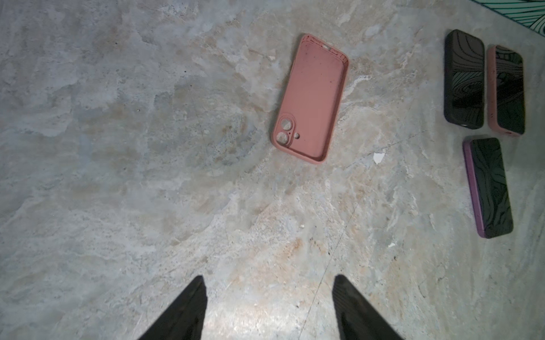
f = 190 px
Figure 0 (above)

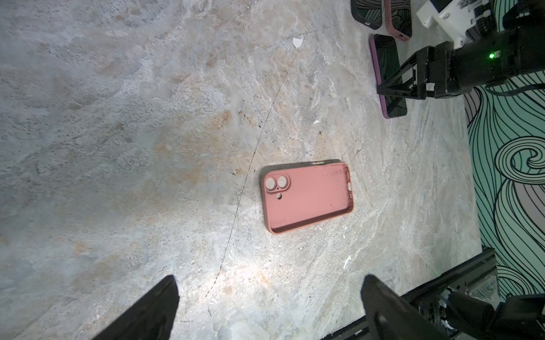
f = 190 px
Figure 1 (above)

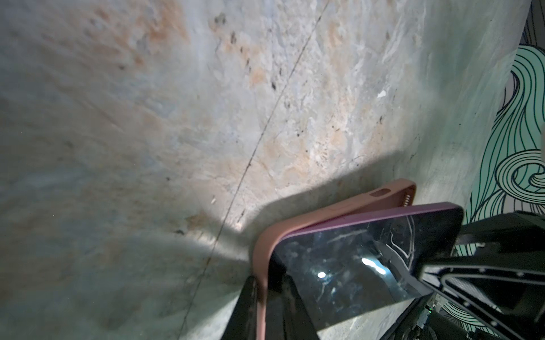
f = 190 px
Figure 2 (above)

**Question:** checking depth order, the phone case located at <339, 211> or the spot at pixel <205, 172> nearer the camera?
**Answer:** the spot at pixel <205, 172>

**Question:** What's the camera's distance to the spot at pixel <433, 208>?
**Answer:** 4.9 inches

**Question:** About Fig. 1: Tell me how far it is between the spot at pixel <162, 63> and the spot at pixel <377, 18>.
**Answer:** 15.7 inches

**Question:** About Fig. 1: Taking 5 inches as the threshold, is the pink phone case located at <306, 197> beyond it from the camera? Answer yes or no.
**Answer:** yes

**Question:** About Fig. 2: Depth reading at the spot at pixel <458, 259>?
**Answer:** 5.1 inches

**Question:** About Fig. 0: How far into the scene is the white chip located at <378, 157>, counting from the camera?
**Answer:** 10.5 inches

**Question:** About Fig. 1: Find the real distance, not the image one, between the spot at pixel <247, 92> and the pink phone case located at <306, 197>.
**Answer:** 6.0 inches

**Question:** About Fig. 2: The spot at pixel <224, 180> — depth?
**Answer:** 3.1 inches

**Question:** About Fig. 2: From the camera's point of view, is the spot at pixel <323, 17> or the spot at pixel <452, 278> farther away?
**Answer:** the spot at pixel <452, 278>

